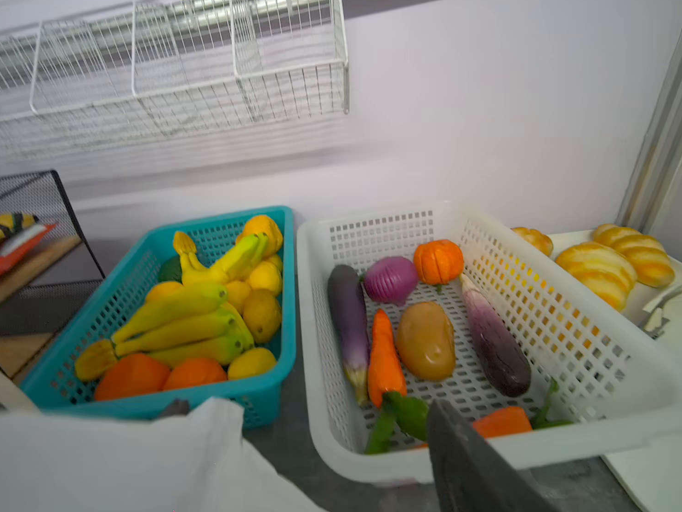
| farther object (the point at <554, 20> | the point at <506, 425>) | The point at <554, 20> |
